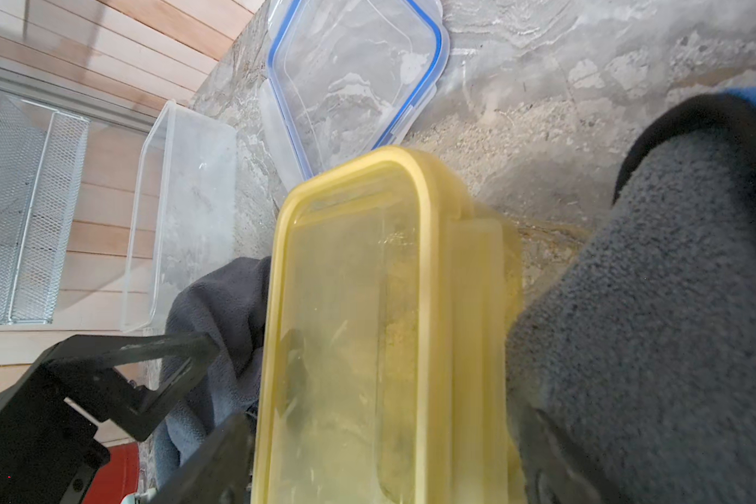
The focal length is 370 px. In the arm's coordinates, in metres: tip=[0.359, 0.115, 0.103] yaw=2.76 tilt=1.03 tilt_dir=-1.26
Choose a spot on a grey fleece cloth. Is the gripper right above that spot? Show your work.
Grey fleece cloth: at (647, 356)
Spot straight below the gripper: (433, 421)
Gap right in the image ≈ 0.051 m
Gap up in the image ≈ 0.018 m
Image right, in the arm's axes = (cos(yaw), sin(yaw)) = (cos(2.76), sin(2.76)) = (-0.928, 0.372)
Image up, in the arm's axes = (-sin(yaw), cos(yaw)) = (-0.372, -0.928)
Move = gap right × image right + gap up × image up = 0.051 × (-0.928, 0.372) + 0.018 × (-0.372, -0.928) = (-0.054, 0.002) m
Goal = tip + move = (0.359, 0.115) + (-0.054, 0.002) = (0.305, 0.117) m
Distance to move = √((-0.054)² + 0.002²) = 0.054 m
Lined up (within 0.02 m)? 0.054 ≥ 0.02, so no
